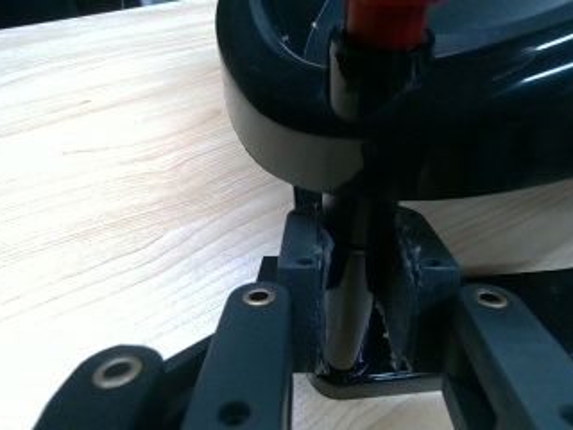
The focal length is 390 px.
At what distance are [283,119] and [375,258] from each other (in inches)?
1.53

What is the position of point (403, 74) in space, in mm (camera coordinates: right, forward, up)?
(18, 57, 21)

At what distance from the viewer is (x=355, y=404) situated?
12.4 centimetres

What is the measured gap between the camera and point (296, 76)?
0.072m

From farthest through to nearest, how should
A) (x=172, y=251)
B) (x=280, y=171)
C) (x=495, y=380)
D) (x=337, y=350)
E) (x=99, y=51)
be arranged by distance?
1. (x=99, y=51)
2. (x=172, y=251)
3. (x=337, y=350)
4. (x=280, y=171)
5. (x=495, y=380)

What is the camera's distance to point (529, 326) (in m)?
0.061

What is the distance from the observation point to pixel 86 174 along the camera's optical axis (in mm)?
228

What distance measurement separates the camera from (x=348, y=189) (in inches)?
2.75

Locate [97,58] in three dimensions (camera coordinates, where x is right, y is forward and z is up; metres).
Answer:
(-0.158, 0.337, 0.132)

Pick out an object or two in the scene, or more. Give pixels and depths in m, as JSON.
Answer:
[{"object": "black post", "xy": [350, 296], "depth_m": 0.092}]

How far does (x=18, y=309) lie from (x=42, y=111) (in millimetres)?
165

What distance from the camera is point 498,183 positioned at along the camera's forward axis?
0.194ft

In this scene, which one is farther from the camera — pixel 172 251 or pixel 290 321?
pixel 172 251

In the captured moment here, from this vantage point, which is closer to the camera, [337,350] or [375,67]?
[375,67]

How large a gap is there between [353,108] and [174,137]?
20.9 cm

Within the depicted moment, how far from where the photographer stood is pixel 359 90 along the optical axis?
0.196 feet

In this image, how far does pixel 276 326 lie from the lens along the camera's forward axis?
6.5 centimetres
